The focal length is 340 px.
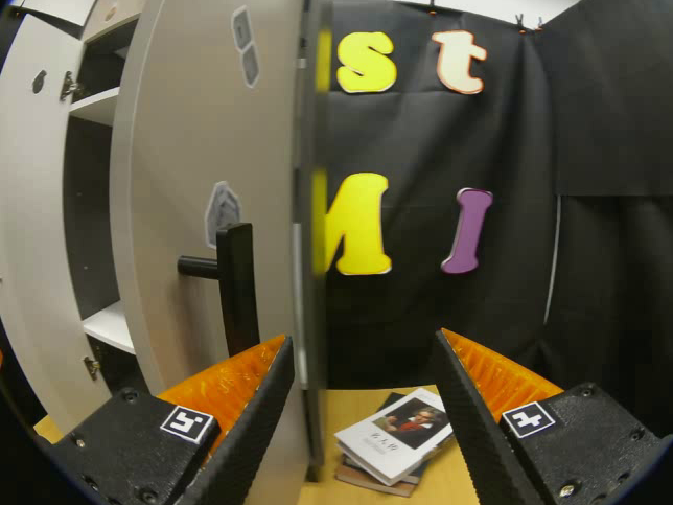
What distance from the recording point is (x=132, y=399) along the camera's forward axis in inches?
2.96

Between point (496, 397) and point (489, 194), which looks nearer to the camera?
point (496, 397)

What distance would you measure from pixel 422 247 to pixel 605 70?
33.09 inches

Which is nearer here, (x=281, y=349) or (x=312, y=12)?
(x=281, y=349)

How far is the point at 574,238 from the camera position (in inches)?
33.96

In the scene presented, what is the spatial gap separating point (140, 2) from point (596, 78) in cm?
117.6

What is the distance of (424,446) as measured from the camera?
46.8 cm

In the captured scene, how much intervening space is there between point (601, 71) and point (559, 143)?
0.325m

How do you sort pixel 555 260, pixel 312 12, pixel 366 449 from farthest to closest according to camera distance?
1. pixel 555 260
2. pixel 366 449
3. pixel 312 12

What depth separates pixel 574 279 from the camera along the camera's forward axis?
86.8cm

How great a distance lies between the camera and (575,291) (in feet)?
2.830

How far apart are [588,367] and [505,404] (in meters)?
1.077

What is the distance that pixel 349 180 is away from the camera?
2.579 ft

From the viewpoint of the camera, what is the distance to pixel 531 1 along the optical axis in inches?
31.01

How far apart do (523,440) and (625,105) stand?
1027 millimetres

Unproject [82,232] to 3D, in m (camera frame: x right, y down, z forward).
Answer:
(-0.503, -0.024, 0.517)

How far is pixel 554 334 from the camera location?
936 mm

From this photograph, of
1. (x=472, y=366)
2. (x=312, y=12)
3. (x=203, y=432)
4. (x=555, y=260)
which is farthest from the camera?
(x=555, y=260)

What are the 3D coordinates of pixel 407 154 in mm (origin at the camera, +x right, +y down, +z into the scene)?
(178, -278, 793)

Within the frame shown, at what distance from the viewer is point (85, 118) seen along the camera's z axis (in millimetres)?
462

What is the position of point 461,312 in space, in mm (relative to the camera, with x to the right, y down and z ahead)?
(365, 208, 928)

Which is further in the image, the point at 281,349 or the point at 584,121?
the point at 584,121

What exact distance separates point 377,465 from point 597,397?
50.8 cm
